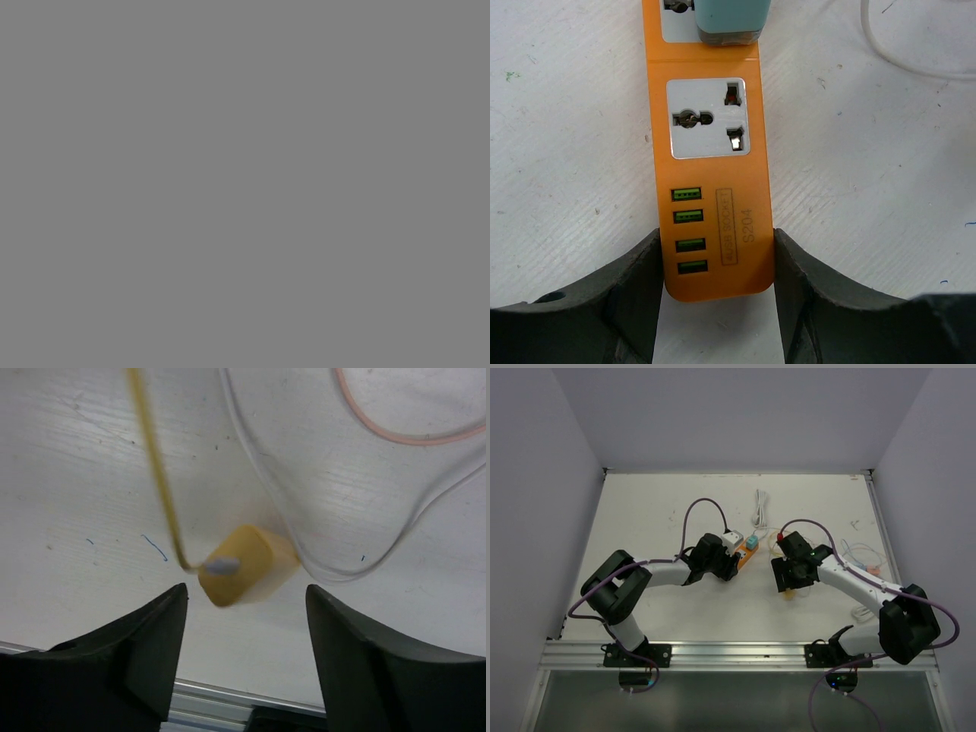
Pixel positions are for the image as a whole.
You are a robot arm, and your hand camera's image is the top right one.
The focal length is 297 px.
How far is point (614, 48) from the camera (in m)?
0.150
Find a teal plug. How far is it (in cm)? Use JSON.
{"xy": [731, 18], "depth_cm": 11.2}
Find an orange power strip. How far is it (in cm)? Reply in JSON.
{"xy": [710, 190], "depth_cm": 12.7}
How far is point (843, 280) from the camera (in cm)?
8.4
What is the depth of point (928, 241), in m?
0.178
